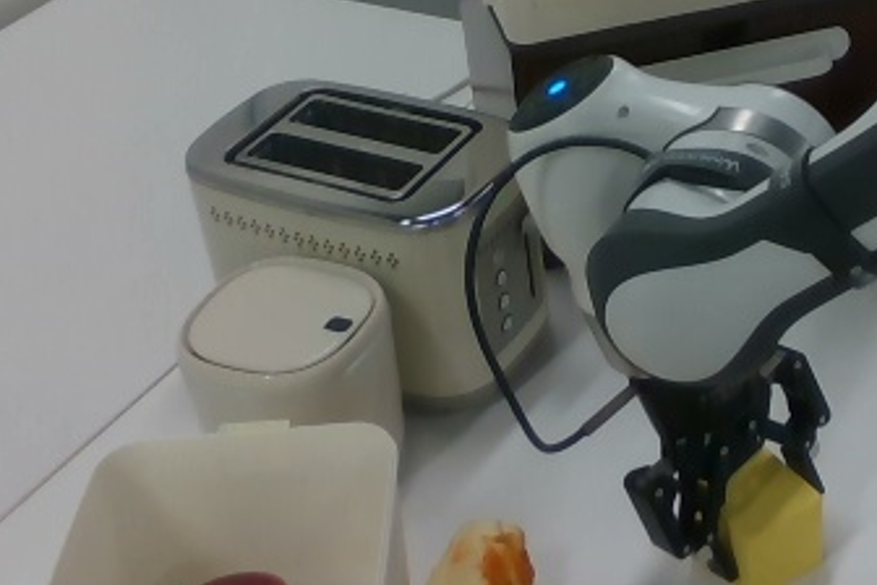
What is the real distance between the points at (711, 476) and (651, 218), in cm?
26.4
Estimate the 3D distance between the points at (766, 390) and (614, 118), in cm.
24.1
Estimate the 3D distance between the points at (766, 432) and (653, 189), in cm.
25.9
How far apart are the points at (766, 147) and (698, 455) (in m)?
0.24
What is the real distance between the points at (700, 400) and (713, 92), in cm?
19.5
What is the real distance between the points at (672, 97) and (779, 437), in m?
0.27
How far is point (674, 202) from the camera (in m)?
0.77
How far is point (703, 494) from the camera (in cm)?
97.7
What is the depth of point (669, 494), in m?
0.95
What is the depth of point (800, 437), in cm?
100.4
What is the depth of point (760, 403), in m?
0.98
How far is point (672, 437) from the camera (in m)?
0.95
